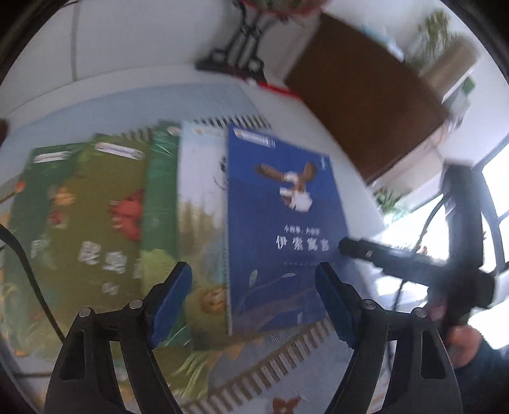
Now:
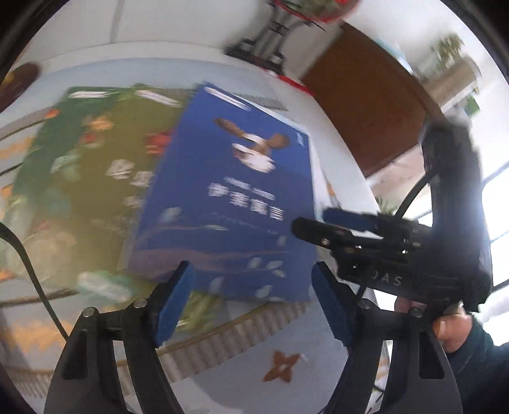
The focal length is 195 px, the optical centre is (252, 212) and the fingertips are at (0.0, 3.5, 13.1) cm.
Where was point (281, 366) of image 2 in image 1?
[281, 409]
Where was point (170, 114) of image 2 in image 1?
[132, 170]
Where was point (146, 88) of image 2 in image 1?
[105, 139]
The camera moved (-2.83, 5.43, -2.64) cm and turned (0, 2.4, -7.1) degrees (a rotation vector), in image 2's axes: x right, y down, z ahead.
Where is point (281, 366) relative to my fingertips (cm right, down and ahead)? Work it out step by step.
Match in image 1: (281, 409)
Lens distortion: too large to triangulate
Depth ≈ 14.7 cm
Right of the camera ≈ 2.8 cm
Down from the camera ≈ 15.2 cm
From the fingertips = (right, down, depth) − fingertips = (2.8, 15.2, 14.7) − (0.0, 3.5, 13.1) = (2.8, 11.7, 1.6) cm
Is that point where the fingertips would close? no
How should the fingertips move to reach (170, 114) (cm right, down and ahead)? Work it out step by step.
Match in image 1: (132, 170)
Lens distortion: too large to triangulate
Depth ≈ 18.9 cm
Right of the camera ≈ -9.4 cm
Down from the camera ≈ -11.2 cm
From the fingertips = (right, down, depth) − fingertips = (-9.4, -11.2, 18.9) − (0.0, 3.5, 13.1) = (-9.4, -14.7, 5.8) cm
Is that point where the fingertips would close? no
